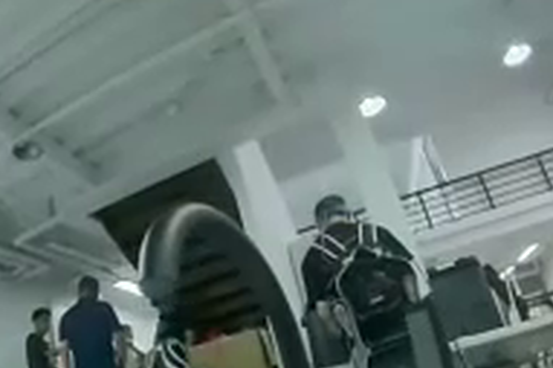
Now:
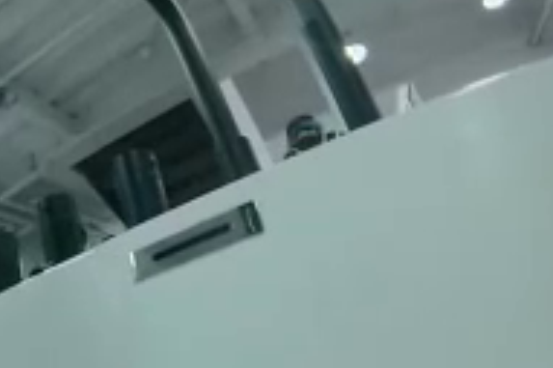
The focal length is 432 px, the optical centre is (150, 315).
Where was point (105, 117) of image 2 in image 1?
[128, 169]
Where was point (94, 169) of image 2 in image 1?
[111, 217]
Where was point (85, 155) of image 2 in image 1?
[104, 204]
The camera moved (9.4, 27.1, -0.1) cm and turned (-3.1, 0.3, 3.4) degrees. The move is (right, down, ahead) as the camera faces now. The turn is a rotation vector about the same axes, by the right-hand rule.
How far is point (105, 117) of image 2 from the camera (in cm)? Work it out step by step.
Same point in image 1: (128, 169)
Lens distortion: too large to triangulate
Depth by eye: about 336.6 cm
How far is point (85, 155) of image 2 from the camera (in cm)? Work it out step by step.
Same point in image 1: (104, 204)
Lens distortion: too large to triangulate
Depth by eye: about 373.1 cm
